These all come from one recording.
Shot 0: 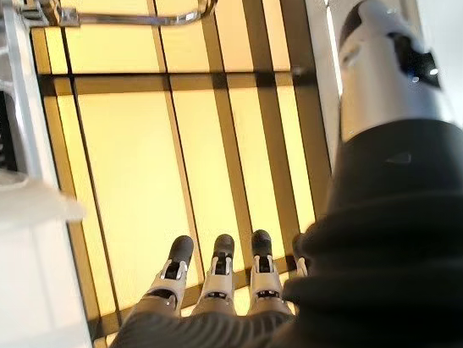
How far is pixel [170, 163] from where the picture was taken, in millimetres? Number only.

674

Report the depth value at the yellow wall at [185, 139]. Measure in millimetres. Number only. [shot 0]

703

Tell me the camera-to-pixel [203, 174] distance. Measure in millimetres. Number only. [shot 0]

716

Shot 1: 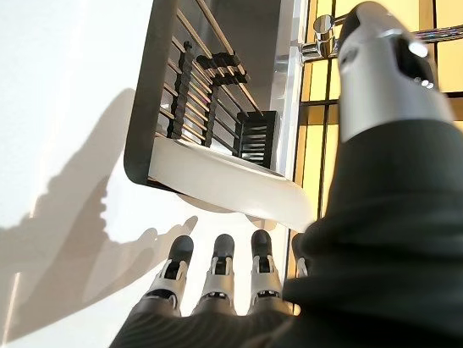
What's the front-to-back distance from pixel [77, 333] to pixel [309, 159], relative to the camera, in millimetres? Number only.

461

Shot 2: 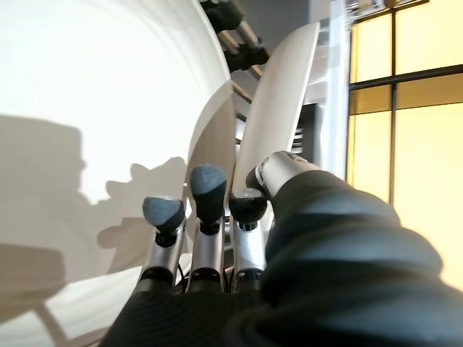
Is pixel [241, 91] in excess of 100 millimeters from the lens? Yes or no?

Yes.

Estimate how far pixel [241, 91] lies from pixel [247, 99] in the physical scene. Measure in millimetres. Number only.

15

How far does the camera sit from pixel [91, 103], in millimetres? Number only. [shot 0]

625

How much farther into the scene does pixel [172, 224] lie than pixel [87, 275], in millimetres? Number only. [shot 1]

69

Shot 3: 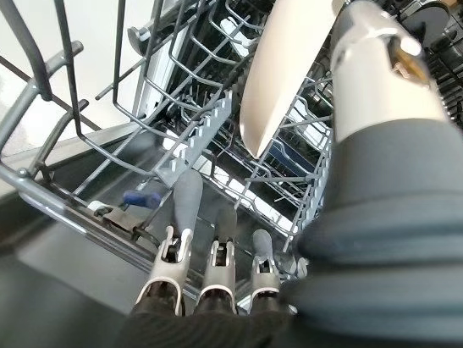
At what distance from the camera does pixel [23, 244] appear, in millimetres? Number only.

199

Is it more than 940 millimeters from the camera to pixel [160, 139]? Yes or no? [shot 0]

No.

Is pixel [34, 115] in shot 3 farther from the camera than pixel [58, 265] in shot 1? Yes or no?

Yes.

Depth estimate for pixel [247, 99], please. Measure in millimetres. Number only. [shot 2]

261

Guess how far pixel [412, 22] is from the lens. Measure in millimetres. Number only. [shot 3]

388

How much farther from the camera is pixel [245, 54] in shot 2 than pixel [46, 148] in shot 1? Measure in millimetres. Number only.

51

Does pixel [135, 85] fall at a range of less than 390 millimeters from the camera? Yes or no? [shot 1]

Yes.

